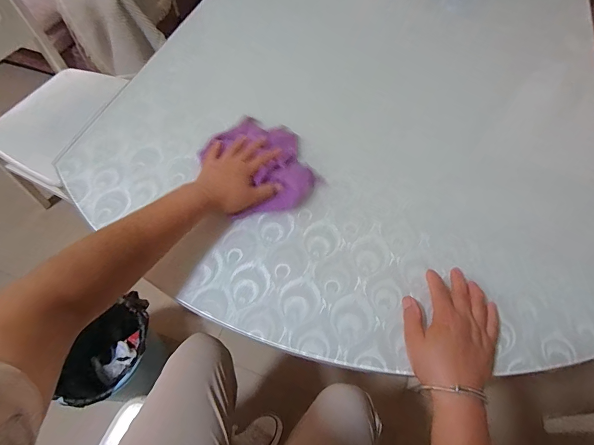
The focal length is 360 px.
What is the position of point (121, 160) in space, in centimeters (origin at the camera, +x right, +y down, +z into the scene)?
(-28.3, -10.0, 58.0)

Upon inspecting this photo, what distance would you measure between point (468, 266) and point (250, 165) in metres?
0.335

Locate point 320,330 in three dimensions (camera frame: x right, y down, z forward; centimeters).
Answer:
(2.8, 13.2, 43.8)

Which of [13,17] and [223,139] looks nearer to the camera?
[223,139]

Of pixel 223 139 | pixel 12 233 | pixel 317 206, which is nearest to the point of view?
pixel 317 206

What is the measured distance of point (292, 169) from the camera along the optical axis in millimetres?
548

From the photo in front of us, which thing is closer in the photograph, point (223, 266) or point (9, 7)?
point (223, 266)

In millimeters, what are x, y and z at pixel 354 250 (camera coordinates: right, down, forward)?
(79, 39, 494)

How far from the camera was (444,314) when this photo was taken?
408 millimetres

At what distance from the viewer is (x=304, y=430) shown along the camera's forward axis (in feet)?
1.999

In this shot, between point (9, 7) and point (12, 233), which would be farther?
point (12, 233)

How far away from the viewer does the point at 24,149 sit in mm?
1245

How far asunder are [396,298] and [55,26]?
180.1 centimetres

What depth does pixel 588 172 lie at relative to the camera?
1.942 feet

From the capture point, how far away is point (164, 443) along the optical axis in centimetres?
57.4

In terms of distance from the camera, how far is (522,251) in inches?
20.37

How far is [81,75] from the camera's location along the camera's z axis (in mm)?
1286

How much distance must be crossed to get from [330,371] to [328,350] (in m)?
0.674

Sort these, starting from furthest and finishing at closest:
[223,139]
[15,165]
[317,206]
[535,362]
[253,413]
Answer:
[15,165], [253,413], [223,139], [317,206], [535,362]

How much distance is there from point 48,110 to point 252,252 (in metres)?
1.189

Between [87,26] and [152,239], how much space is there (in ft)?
4.710

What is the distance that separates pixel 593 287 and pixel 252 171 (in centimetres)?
48.9

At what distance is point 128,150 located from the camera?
58.8 centimetres
